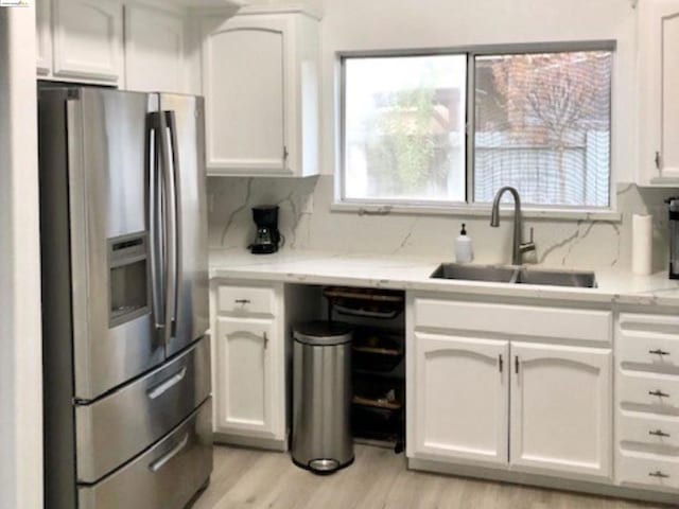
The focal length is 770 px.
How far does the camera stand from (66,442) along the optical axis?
2.45m

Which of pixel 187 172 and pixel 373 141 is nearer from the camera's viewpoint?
pixel 187 172

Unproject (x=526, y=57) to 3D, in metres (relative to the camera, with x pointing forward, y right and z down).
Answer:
(3.72, 0.90, -0.95)

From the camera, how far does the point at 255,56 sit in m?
3.73

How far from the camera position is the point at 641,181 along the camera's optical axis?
10.8 ft

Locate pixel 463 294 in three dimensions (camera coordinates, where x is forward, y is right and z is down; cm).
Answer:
(321, 51, 17)

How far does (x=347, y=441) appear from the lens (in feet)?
11.5

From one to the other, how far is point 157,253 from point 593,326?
1706mm

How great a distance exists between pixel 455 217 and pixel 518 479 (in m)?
1.28

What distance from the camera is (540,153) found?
149 inches

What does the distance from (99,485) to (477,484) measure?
1.64m

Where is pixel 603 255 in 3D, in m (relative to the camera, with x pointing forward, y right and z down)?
(3.63, 1.24, 0.00)

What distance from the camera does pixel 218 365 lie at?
3.62 metres

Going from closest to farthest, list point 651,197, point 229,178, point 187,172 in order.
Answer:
point 187,172
point 651,197
point 229,178

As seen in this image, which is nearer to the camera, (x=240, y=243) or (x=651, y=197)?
(x=651, y=197)

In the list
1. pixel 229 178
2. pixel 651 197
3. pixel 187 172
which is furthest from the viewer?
pixel 229 178

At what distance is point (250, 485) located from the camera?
332cm

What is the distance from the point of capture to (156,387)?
9.11ft

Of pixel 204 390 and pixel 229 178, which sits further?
pixel 229 178

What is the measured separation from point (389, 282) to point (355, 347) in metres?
0.51

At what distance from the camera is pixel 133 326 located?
260cm

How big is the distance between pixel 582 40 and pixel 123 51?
207cm

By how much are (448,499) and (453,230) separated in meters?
1.32
